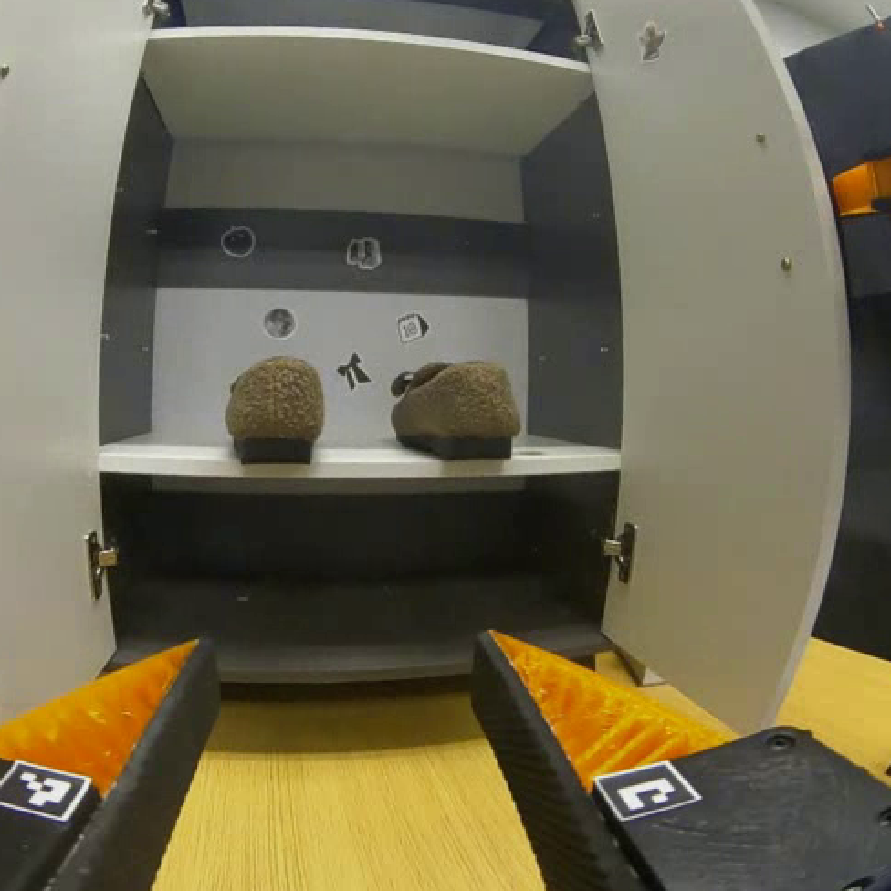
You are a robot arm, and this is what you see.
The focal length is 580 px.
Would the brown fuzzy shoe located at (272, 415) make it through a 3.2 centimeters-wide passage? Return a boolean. false
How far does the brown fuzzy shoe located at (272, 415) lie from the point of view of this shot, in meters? around 0.41 meters
